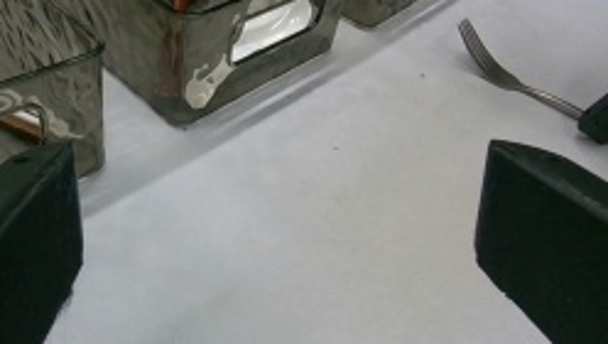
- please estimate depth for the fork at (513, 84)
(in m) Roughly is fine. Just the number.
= 0.40
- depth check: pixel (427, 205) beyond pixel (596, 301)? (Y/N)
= Y.
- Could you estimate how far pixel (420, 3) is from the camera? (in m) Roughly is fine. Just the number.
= 0.47
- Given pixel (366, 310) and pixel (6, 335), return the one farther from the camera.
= pixel (366, 310)
